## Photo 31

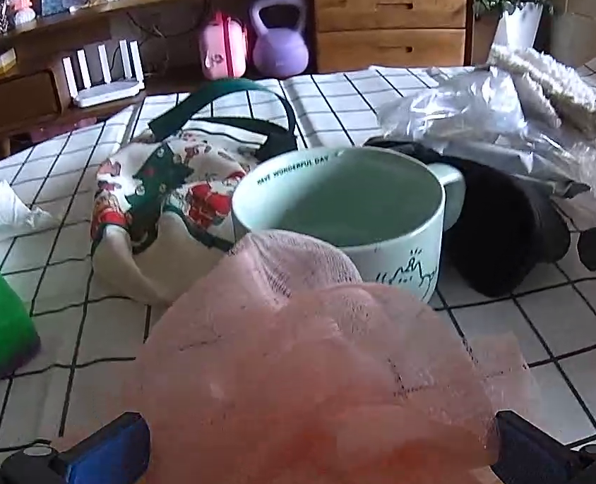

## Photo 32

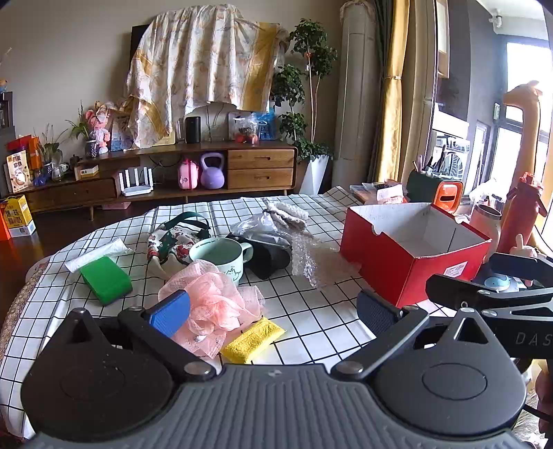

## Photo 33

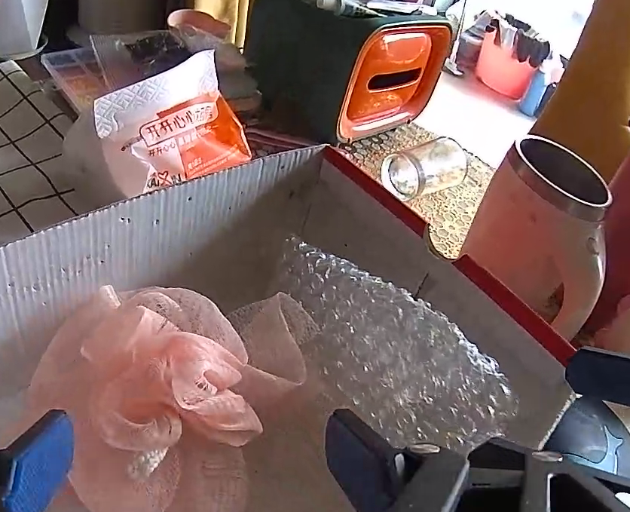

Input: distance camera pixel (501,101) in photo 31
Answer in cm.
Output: 26.3
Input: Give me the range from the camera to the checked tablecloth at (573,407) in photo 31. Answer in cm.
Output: 19.9
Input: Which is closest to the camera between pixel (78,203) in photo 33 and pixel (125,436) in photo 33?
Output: pixel (125,436) in photo 33
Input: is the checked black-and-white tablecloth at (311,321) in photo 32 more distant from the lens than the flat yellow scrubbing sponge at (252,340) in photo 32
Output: Yes.
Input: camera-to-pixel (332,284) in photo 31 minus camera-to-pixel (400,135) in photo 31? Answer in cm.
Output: -11.2
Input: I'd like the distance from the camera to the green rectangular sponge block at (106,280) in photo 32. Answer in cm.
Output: 38.1
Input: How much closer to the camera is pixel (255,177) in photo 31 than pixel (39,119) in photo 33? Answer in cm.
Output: 22.7
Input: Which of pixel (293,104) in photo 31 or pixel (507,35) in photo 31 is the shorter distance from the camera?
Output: pixel (293,104) in photo 31
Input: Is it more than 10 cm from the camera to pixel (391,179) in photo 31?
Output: Yes.
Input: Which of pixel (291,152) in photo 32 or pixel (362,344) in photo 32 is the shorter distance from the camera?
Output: pixel (362,344) in photo 32
